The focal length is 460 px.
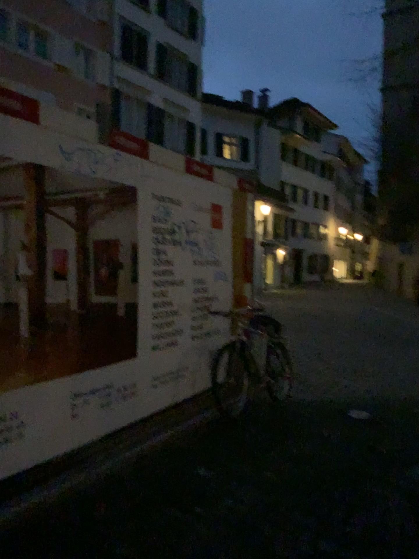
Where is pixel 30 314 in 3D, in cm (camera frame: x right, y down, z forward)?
(-102, 24, 266)

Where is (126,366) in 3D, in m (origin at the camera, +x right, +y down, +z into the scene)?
(-0.60, 0.68, 3.38)

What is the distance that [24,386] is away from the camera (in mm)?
2631

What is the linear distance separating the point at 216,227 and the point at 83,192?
5.47 ft

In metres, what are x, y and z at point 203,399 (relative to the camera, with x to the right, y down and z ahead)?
(-0.05, 1.19, 4.37)

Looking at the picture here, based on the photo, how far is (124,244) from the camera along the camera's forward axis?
11.0ft

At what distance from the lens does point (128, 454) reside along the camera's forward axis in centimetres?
317

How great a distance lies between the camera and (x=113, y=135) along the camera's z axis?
3365mm

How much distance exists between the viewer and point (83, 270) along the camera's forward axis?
9.86 feet

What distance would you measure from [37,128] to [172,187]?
53.4 inches

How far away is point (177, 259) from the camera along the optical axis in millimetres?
3982

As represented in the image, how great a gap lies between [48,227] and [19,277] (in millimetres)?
381

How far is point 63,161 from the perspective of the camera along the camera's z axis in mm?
2859

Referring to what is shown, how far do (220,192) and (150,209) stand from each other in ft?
3.39

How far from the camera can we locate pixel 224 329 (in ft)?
15.2

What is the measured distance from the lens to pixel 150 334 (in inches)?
145
